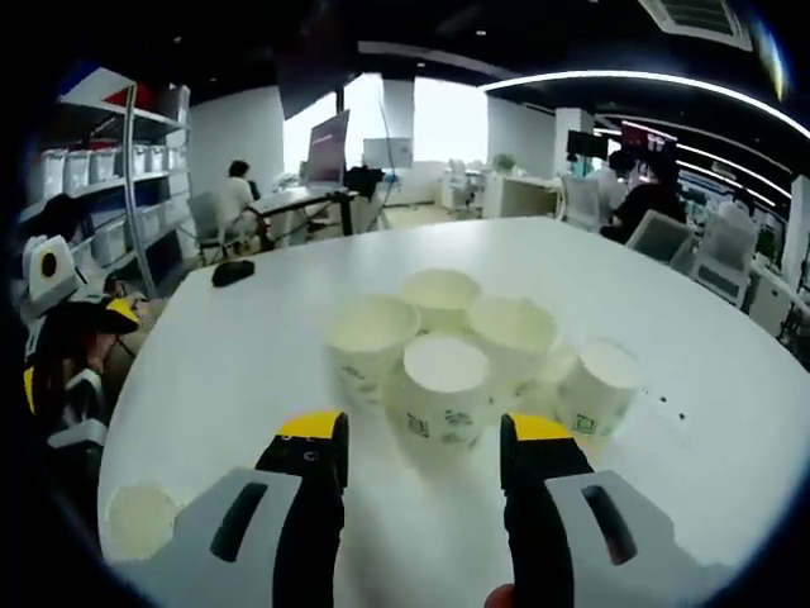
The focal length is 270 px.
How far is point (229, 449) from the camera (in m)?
0.15
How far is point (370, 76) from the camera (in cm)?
347.5
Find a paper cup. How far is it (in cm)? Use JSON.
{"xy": [439, 291], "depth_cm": 24.1}
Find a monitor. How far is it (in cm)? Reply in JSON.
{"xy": [327, 138], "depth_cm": 72.5}
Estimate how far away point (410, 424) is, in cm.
15.6
